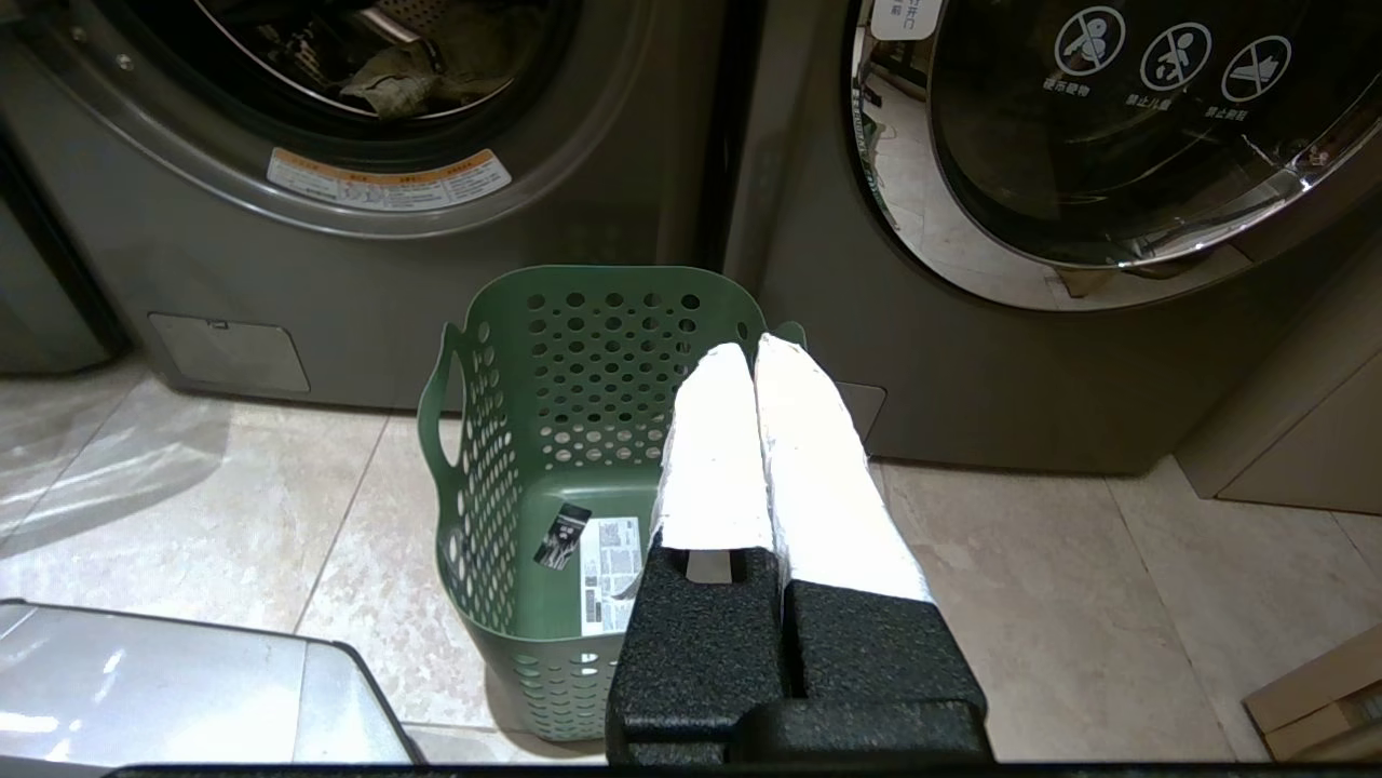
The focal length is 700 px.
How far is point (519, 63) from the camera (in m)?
0.617
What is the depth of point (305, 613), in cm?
73.9
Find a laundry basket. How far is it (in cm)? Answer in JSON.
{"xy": [578, 347], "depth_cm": 75.4}
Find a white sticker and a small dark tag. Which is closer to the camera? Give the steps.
White sticker: pixel (444, 187), depth ~ 68.4 cm
Small dark tag: pixel (564, 536), depth ~ 83.2 cm
Depths: 68.4 < 83.2
Closer to the camera: white sticker
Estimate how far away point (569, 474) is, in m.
0.873
